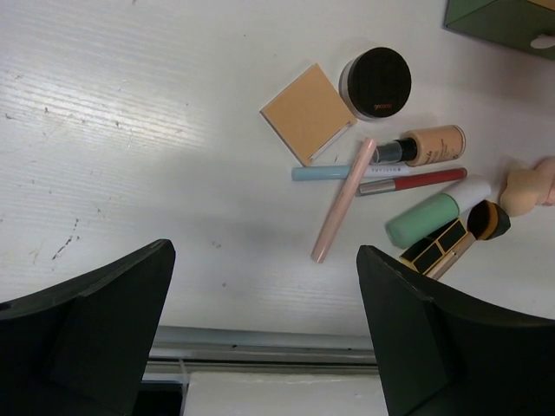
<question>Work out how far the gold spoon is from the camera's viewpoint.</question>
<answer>not visible</answer>
<question>Depth reading at the surface at <389, 114>?</question>
<answer>approx. 31.5 cm</answer>
<question>How far off is the surface at <313, 71> from whoever took this picture?</question>
<answer>approx. 30.6 cm</answer>
<question>camera to the blue pencil distance pls</question>
<answer>approx. 32.3 cm</answer>
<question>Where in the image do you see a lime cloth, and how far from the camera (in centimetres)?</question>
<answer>no lime cloth in view</answer>
